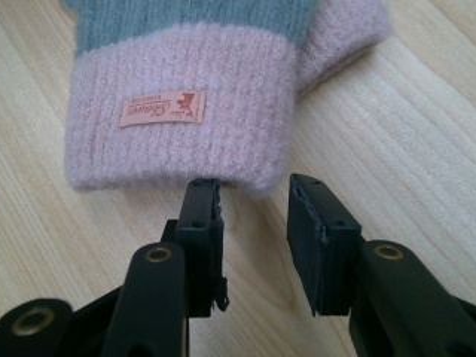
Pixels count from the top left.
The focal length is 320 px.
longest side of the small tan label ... 2.8cm
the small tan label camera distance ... 10.6cm
